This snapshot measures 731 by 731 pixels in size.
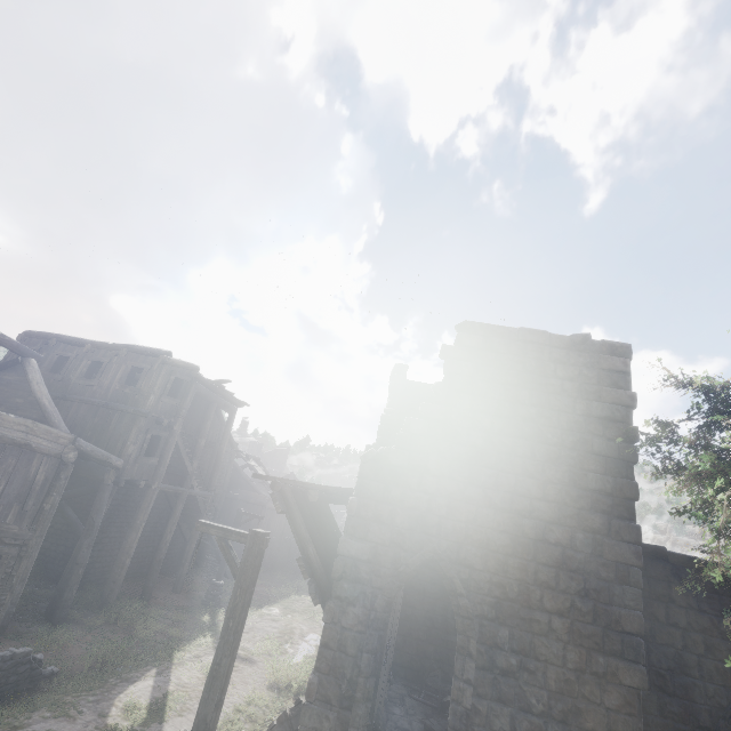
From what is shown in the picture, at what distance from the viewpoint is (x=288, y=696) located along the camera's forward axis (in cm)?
1193

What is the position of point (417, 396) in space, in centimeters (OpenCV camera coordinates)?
(210, 127, 1479)

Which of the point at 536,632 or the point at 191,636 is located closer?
the point at 536,632

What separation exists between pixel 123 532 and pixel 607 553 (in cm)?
2061

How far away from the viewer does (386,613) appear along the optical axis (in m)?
7.55

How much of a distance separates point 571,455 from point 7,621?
55.5 ft

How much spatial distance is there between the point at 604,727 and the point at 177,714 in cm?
964

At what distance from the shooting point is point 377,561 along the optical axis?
25.6ft

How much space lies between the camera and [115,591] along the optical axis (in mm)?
15211

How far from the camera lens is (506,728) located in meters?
6.63

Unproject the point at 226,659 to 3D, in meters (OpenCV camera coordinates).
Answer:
(-2.32, 4.92, 6.12)

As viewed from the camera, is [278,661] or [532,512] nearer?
[532,512]

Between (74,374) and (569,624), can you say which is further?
(74,374)

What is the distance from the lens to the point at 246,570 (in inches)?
260

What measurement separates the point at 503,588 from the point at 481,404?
12.6 feet

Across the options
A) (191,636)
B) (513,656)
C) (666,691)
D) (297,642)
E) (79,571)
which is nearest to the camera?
(513,656)

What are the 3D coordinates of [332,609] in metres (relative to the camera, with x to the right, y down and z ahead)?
(-0.67, 5.01, 7.50)

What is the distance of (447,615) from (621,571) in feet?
21.7

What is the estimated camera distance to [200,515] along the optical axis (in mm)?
20625

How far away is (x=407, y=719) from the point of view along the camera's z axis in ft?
30.3

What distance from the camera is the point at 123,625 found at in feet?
45.2

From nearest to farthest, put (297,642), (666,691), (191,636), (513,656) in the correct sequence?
(513,656) → (666,691) → (191,636) → (297,642)

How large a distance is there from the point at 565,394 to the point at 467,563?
4.51 m
